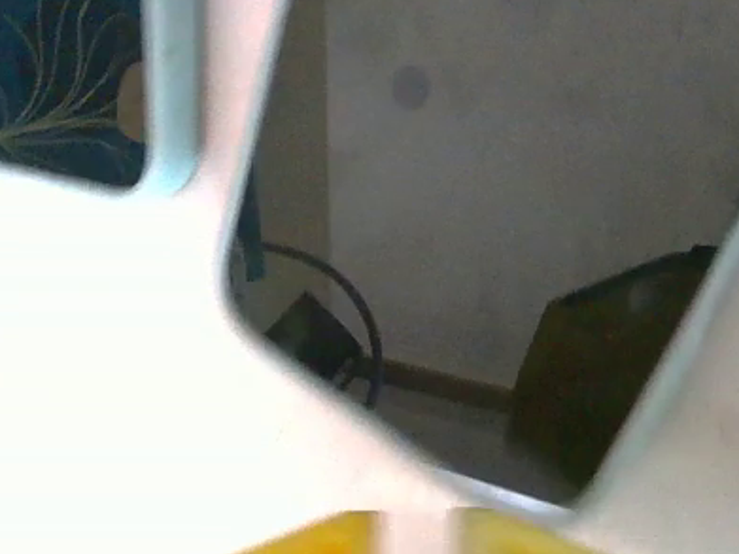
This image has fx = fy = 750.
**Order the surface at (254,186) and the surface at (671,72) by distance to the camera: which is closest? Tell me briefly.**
The closer one is the surface at (671,72).

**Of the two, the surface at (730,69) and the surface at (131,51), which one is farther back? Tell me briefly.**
The more distant is the surface at (131,51).

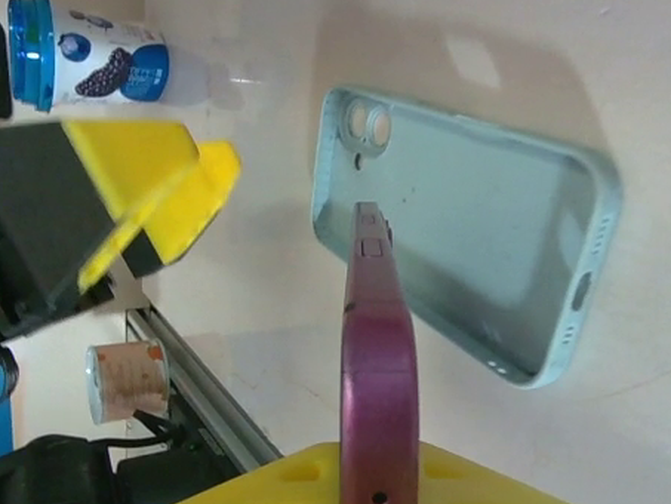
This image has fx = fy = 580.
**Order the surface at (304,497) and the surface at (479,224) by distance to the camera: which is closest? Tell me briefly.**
The closer one is the surface at (304,497).

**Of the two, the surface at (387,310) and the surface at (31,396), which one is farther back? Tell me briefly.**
The more distant is the surface at (31,396).

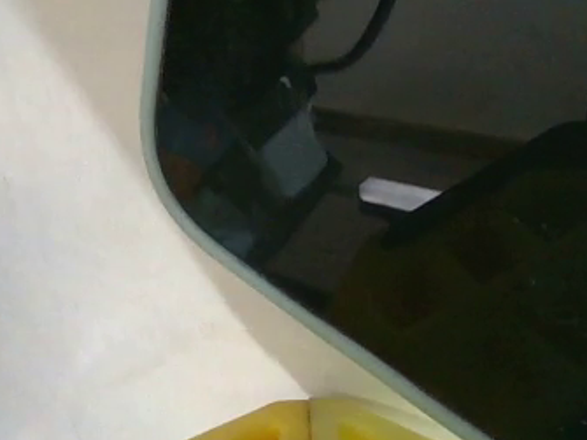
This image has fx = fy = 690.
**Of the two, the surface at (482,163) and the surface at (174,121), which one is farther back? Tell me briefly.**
The more distant is the surface at (174,121).

